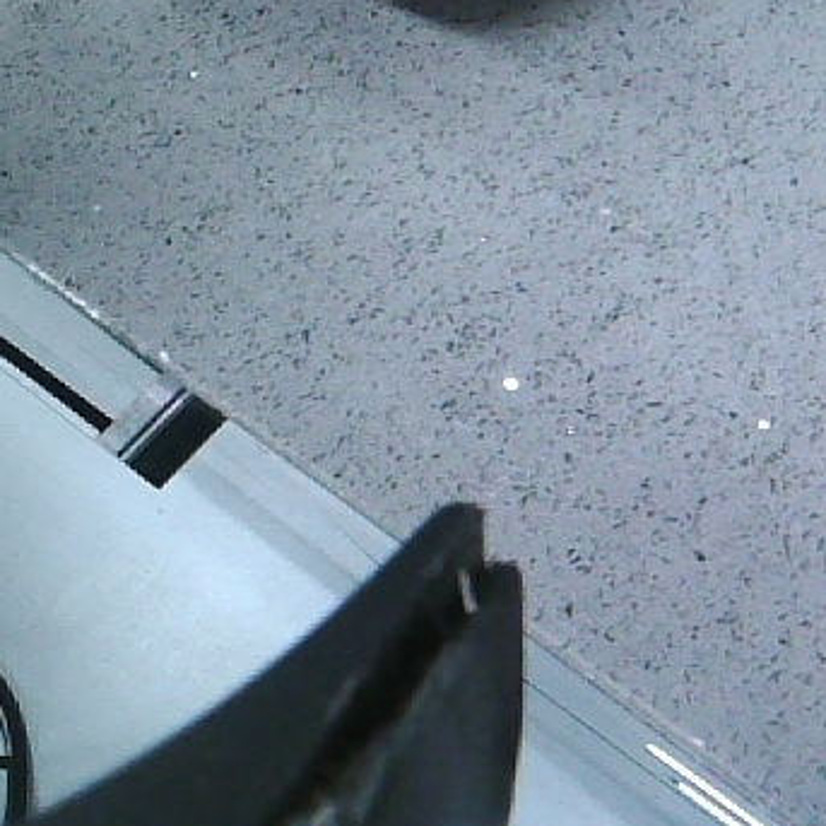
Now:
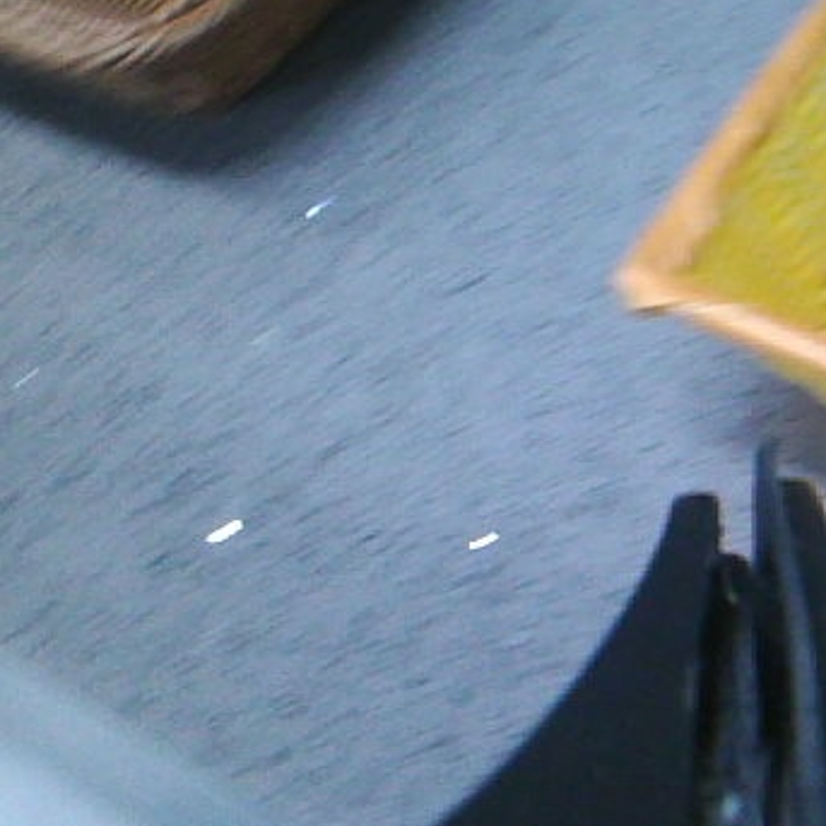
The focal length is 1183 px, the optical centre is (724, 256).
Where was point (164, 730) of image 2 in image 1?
hidden
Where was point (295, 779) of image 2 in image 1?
[586, 633]
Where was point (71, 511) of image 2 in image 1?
[363, 352]
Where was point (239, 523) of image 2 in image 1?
[524, 378]
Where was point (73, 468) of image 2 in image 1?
[363, 310]
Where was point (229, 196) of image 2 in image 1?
[502, 52]
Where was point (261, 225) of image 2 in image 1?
[534, 84]
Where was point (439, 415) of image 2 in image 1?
[717, 291]
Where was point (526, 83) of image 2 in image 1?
out of view
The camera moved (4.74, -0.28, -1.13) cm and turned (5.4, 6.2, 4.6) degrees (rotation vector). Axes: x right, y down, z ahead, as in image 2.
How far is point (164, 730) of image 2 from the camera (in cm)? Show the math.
In image 1: hidden, so can't triangulate
Estimated depth ≈ 29.8 cm
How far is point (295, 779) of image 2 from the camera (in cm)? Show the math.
In image 1: (586, 633)
Lens distortion: small
Corrected for the turn = (586, 633) rotated by (-5.4, -6.2, -4.6) degrees = (484, 784)
Disparity in x = 484 − 295 = 189 px
Pixels from centre = 484 − 724 = -240 px
Depth = (focal length × move right − pixels from centre × move ahead) ÷ disparity = (1183 × 4.74 − (-240) × (-1.13)) ÷ 189 = (5607.42 − 271.2) ÷ 189 = 5336.22 ÷ 189 = 28.2 cm
